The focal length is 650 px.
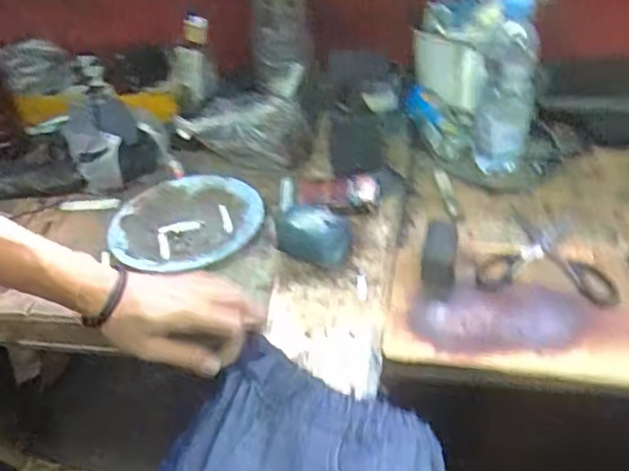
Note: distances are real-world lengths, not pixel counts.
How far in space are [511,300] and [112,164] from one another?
21.91 inches

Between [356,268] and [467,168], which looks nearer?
[356,268]

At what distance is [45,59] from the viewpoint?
41.49 inches

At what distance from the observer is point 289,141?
887 millimetres

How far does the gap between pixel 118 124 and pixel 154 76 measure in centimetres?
14.1

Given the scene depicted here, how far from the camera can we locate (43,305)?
0.77m

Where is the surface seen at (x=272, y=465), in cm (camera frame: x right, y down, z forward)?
(-3.5, 19.2, 54.3)

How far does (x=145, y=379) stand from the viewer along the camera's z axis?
153.5cm

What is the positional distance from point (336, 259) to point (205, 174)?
9.78 inches

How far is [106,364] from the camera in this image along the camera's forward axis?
1.55 m

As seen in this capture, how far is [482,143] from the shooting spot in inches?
33.68

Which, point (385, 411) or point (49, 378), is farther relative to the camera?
point (49, 378)

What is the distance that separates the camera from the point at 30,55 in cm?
103.8

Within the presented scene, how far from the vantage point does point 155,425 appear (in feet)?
5.03

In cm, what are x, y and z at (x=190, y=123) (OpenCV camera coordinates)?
(-17.5, -15.9, 91.8)

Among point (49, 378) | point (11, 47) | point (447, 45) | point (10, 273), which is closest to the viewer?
point (10, 273)

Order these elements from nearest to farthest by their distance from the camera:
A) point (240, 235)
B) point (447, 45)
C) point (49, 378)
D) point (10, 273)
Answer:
point (10, 273)
point (240, 235)
point (447, 45)
point (49, 378)

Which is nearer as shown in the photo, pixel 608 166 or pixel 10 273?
pixel 10 273

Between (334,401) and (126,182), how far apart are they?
1.610 feet

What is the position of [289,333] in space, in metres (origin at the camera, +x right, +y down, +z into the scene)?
(-0.026, 0.102, 0.677)

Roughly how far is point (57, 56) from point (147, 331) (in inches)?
28.42

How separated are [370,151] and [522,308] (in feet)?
1.05

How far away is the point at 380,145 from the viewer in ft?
2.98
